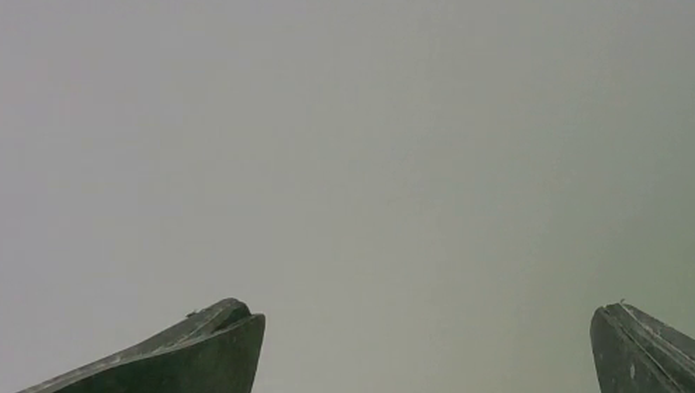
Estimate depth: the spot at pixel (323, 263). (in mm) ~561 mm
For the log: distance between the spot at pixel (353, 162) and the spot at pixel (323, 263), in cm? ~10.0 cm
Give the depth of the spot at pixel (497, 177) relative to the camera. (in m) ~0.518 m
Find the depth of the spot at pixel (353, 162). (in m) ~0.524 m
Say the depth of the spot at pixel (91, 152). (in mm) ~539 mm
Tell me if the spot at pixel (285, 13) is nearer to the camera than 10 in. no
